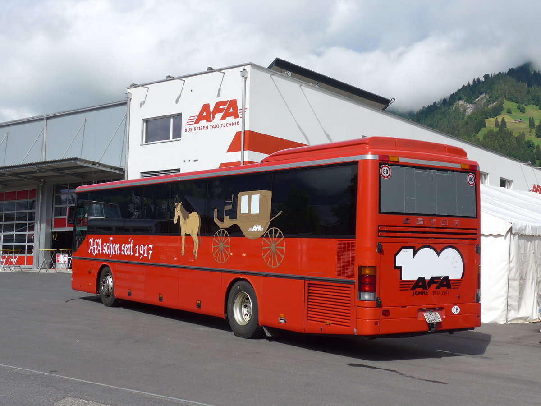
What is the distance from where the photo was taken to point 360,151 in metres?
8.46

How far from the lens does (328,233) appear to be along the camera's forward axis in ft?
28.8

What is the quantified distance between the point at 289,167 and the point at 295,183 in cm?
32

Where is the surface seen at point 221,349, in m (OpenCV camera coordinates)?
(-0.80, 2.37, 9.12)

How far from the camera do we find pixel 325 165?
8938 millimetres

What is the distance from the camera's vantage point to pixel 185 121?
2305 cm

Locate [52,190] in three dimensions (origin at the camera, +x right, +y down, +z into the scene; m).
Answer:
(-12.20, -0.70, 31.58)

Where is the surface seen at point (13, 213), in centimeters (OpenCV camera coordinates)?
(-1520, 60, 3328)

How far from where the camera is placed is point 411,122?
29.8 meters

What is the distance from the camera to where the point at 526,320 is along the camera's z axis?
13961mm

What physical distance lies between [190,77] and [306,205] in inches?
600

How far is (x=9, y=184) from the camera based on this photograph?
3338 centimetres

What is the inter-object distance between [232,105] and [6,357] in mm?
14720

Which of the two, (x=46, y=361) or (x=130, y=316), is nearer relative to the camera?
(x=46, y=361)

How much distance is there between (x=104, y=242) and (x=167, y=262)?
3.12 meters

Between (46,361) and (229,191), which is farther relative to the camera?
(229,191)

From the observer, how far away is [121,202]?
14.1 m

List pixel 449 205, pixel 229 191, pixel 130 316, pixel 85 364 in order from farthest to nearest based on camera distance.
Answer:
pixel 130 316, pixel 229 191, pixel 449 205, pixel 85 364

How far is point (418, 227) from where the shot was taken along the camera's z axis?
28.5ft

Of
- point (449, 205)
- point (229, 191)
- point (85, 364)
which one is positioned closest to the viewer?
point (85, 364)

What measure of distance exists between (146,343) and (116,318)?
3360 millimetres

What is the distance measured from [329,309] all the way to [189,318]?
5.32 metres

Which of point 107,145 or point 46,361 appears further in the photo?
point 107,145
